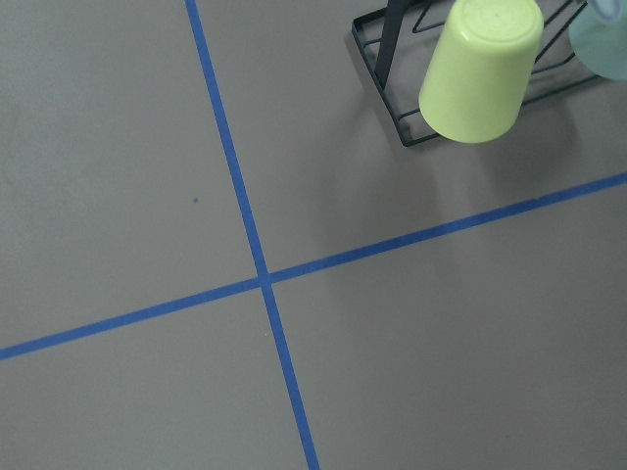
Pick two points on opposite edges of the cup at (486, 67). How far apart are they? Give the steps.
True span ≈ 6.4 cm
Edges: (435, 50), (528, 81)
Apparent span = √((528 − 435)² + (81 − 50)²) = 98 px
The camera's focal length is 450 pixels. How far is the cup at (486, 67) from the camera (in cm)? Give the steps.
Depth = focal length × true span / apparent span = 450 × 6.4 / 98 = 29.4 cm
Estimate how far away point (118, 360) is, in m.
0.43
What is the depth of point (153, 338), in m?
0.43
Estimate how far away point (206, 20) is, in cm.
45.4
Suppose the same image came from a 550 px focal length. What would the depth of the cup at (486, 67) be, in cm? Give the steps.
Depth = focal length × true span / apparent span = 550 × 6.4 / 98 = 35.9 cm
